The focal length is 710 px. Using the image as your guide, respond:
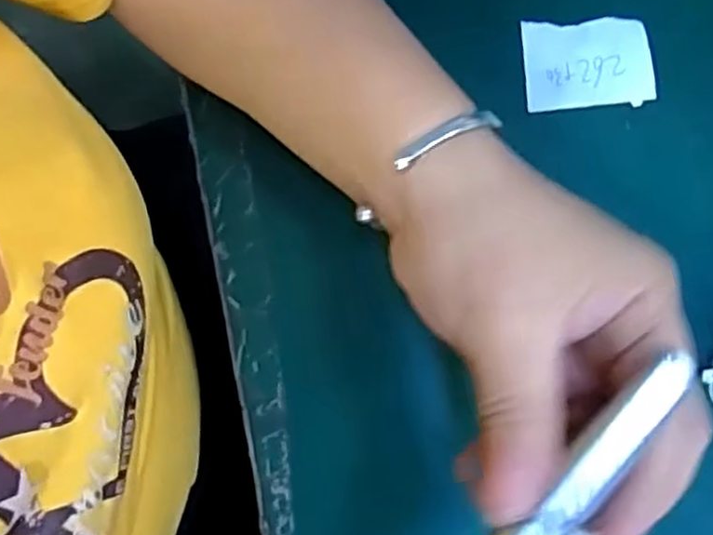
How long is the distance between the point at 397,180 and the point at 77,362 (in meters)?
0.108

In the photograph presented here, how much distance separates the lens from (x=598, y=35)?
0.933 ft

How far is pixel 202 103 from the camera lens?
0.993ft

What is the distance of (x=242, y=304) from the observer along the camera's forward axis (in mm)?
291

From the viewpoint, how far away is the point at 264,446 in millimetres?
282

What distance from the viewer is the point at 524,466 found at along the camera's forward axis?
182mm

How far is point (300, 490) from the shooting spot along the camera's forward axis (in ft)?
0.910

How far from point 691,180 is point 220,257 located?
193mm

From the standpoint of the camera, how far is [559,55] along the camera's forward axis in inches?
11.27

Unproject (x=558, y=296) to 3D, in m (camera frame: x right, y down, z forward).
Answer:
(0.056, 0.007, 0.192)

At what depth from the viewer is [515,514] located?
0.179 m

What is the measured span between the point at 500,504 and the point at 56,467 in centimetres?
12.8

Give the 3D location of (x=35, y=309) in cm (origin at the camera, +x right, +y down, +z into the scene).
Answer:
(-8.6, 1.0, 20.5)

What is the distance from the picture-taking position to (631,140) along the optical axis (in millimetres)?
280

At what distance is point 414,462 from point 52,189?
0.154 metres

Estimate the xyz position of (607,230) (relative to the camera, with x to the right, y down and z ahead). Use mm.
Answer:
(73, -11, 201)
